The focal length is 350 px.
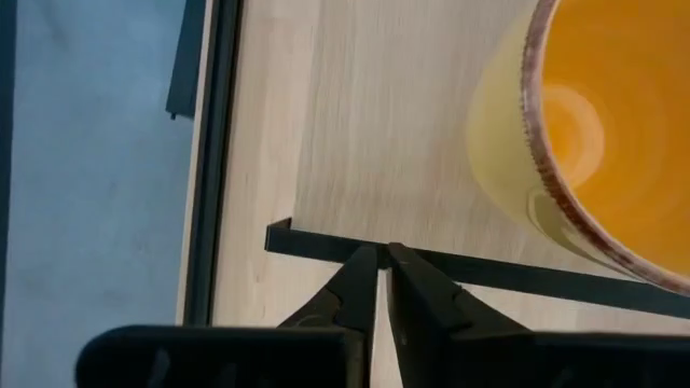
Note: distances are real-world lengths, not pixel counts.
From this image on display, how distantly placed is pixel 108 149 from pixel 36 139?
0.892 feet

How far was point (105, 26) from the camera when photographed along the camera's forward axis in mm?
1160

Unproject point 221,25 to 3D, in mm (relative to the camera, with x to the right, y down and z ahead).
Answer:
(-113, -154, 310)

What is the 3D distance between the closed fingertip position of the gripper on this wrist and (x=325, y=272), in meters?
0.223

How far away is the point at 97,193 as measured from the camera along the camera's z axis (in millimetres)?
1175

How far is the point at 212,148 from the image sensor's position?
313 mm

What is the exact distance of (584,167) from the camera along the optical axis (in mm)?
139

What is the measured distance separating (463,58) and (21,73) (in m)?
1.605

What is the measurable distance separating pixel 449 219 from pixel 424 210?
0.013 metres

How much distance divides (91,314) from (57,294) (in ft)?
0.462

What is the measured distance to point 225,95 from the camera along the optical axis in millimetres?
312

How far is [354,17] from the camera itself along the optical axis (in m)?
0.173

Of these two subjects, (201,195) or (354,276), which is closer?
(354,276)

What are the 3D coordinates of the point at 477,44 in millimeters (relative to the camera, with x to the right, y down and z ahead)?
(62, -73, 167)

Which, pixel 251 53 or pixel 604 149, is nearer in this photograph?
pixel 604 149

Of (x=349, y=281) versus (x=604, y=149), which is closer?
(x=349, y=281)

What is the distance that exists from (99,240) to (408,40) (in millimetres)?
1356

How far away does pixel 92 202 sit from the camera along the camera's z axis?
3.865ft

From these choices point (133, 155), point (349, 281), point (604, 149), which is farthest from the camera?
point (133, 155)

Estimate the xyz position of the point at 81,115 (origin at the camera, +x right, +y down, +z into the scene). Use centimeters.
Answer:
(-90.6, -27.8, 117.3)

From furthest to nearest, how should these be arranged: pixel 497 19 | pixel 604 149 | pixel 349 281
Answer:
pixel 497 19, pixel 604 149, pixel 349 281

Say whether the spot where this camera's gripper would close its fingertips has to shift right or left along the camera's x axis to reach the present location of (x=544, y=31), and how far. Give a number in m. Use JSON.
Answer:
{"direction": "right", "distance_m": 0.030}

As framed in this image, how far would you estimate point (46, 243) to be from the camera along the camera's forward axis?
120.1cm

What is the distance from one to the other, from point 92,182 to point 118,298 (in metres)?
0.403

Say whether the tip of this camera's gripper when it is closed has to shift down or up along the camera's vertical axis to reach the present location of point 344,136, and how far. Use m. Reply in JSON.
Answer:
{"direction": "up", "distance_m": 0.050}

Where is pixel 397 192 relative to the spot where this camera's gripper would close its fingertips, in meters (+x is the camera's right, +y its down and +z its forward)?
(0.014, -0.022, 0.064)

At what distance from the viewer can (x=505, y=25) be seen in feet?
0.542
